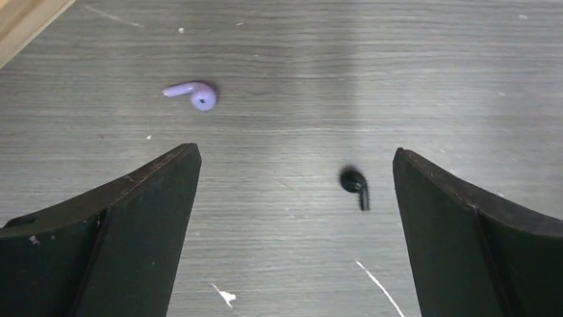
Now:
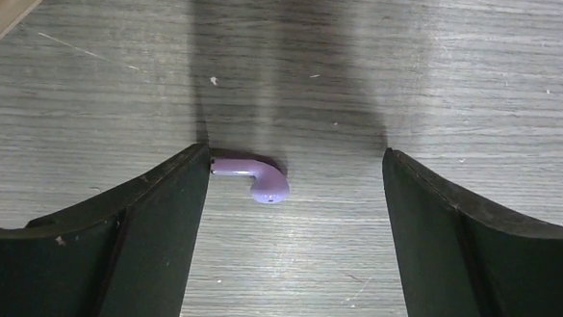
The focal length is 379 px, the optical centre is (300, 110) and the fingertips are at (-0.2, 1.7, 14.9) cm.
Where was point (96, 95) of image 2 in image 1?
[113, 43]
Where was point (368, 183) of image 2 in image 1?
[283, 99]
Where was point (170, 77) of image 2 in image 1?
[156, 29]
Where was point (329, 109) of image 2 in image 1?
[252, 45]
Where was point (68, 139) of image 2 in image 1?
[94, 74]
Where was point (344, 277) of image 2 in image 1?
[280, 185]
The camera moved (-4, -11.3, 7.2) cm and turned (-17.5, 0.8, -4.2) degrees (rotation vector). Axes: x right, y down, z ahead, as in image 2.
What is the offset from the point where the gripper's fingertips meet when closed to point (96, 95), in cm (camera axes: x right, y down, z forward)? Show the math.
Same point in image 1: (113, 43)
Lens distortion: small
With the camera's turn undone = (113, 43) rotated by (17.5, -0.8, 4.2) degrees = (95, -105)
Parallax in y = -105 - 95 = -200 px
Pixels from centre = -105 - 110 = -215 px
Depth = (focal length · move down - pixels from centre · move ahead) / parallax = (379 · (-11.3) - (-215) · 7.2) / (-200) = (-4282.7 - (-1548)) / (-200) = -2734.7 / (-200) = 13.7 cm
Right of the camera = (x - centre x) · depth / focal length = (96 - 300) · 13.7 / 379 = -7.4 cm
Down from the camera = (y - centre y) · depth / focal length = (95 - 110) · 13.7 / 379 = -0.5 cm
From the fingertips = (right, down, depth) - fingertips = (-7.4, -0.5, 13.7) - (-0.2, 1.7, 14.9) = (-7.2, -2.2, -1.2) cm
Between the fingers? no
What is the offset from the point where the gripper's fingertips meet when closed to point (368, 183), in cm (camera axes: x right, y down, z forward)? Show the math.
Same point in image 1: (283, 99)
Lens distortion: small
With the camera's turn undone = (283, 99) rotated by (17.5, -0.8, 4.2) degrees = (282, -23)
Parallax in y = -23 - 183 = -206 px
Pixels from centre = -23 - 110 = -133 px
Depth = (focal length · move down - pixels from centre · move ahead) / parallax = (379 · (-11.3) - (-133) · 7.2) / (-206) = (-4282.7 - (-957.6)) / (-206) = -3325.1 / (-206) = 16.1 cm
Right of the camera = (x - centre x) · depth / focal length = (368 - 300) · 16.1 / 379 = 2.9 cm
Down from the camera = (y - centre y) · depth / focal length = (183 - 110) · 16.1 / 379 = 3.1 cm
From the fingertips = (right, down, depth) - fingertips = (2.9, 3.1, 16.1) - (-0.2, 1.7, 14.9) = (3.1, 1.4, 1.2) cm
Between the fingers? maybe
